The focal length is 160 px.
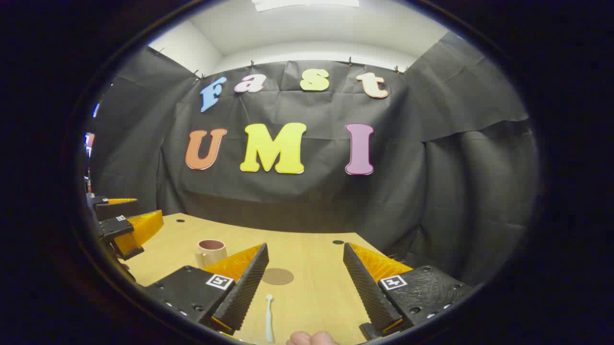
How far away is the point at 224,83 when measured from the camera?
912 millimetres

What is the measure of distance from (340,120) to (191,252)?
0.984 metres

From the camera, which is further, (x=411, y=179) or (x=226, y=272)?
(x=411, y=179)

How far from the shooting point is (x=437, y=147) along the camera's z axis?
1.984ft

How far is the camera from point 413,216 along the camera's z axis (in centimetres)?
67.7

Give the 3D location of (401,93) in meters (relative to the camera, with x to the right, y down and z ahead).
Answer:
(0.645, -0.656, 0.767)

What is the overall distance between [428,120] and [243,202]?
1193 mm

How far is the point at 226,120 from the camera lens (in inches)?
33.49

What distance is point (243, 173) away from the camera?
0.786 m

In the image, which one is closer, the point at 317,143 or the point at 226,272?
the point at 226,272

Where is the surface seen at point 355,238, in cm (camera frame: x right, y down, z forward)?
(22.2, 32.9, 65.7)

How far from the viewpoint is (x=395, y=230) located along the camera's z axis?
2.259 feet

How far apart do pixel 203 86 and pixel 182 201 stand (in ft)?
3.887

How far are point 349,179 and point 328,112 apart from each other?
1.498 ft

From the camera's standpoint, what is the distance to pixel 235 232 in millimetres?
647

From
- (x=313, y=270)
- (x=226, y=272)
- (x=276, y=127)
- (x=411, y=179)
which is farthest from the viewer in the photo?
(x=276, y=127)

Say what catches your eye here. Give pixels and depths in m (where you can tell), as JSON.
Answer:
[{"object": "pale toothbrush", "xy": [269, 316]}, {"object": "cup", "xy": [209, 252], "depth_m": 0.275}, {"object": "round brown coaster", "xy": [277, 276], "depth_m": 0.332}]

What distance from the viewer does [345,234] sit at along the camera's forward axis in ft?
2.384
